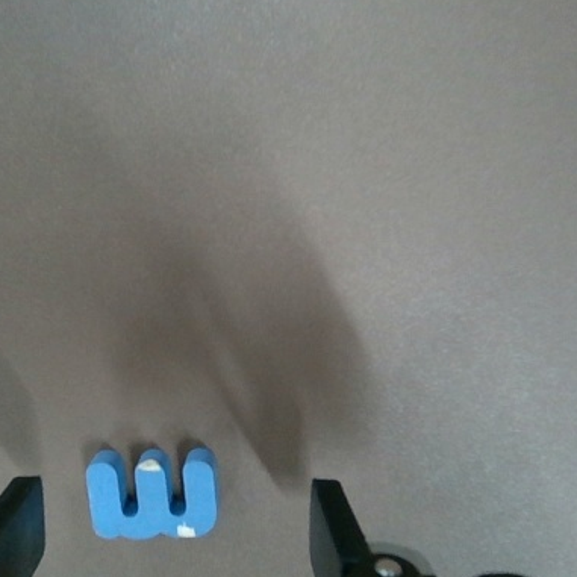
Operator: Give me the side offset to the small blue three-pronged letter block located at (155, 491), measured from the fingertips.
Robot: 0.6 cm to the left
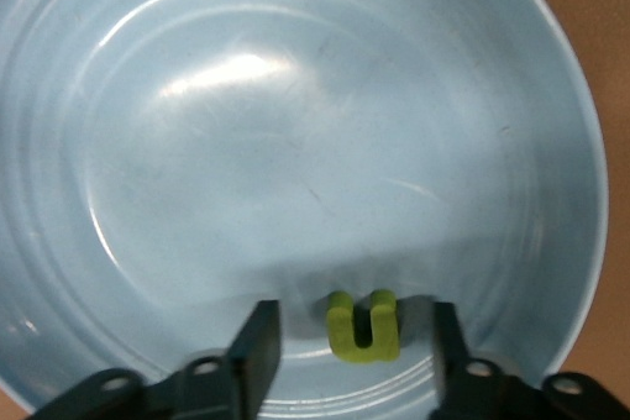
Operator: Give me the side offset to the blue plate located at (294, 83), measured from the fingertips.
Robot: 1.6 cm to the left
